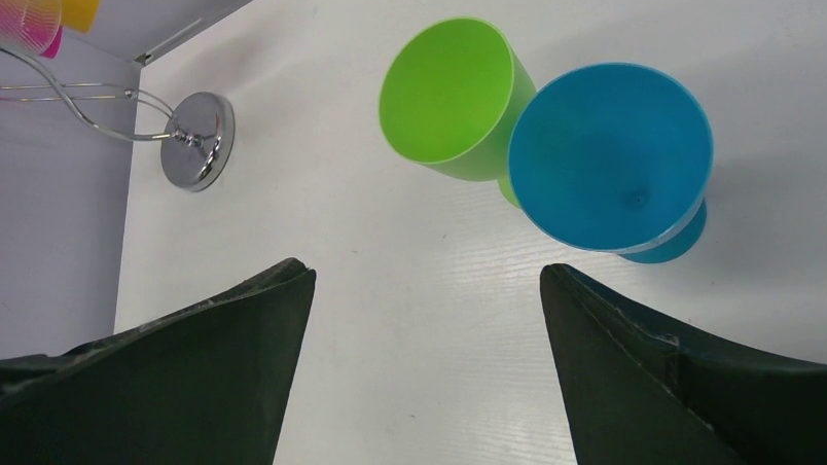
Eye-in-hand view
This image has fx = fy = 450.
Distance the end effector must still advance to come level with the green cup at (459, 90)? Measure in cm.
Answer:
16 cm
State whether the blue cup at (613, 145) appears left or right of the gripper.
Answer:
Right
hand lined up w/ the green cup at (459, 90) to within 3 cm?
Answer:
No
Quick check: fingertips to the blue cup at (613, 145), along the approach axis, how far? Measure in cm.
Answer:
11 cm
